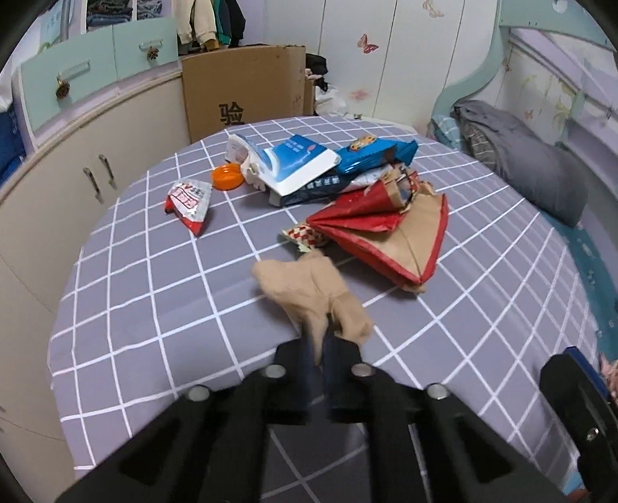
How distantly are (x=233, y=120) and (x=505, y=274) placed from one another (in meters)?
0.98

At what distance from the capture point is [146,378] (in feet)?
0.32

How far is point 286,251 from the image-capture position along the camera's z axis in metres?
0.17

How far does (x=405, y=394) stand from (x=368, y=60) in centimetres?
159.9

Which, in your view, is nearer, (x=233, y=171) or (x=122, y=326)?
(x=122, y=326)

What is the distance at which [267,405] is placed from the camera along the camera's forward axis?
0.204 feet

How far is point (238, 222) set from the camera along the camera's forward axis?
18.2 cm

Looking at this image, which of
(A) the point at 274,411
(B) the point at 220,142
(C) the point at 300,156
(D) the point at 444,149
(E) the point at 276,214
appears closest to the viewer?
(A) the point at 274,411

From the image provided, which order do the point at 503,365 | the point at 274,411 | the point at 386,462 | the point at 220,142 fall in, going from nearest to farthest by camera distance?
1. the point at 386,462
2. the point at 274,411
3. the point at 503,365
4. the point at 220,142

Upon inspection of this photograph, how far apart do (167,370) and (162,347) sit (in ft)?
0.05

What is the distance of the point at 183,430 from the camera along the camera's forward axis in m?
0.05

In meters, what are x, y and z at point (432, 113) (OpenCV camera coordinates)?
(0.785, -0.900, 1.249)

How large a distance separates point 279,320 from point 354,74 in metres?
1.55

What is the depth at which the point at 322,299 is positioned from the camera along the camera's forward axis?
117mm

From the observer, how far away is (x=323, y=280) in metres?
0.13

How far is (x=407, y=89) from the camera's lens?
117.7 centimetres

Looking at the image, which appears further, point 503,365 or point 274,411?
point 503,365

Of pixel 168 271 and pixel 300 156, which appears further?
pixel 300 156

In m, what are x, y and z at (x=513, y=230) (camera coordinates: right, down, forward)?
(0.230, -0.026, 0.204)

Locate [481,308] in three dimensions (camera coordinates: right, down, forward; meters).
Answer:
(0.123, 0.040, 0.139)

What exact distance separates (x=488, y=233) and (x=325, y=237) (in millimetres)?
172

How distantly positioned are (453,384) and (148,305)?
0.625 ft

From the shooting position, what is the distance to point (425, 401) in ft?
0.19
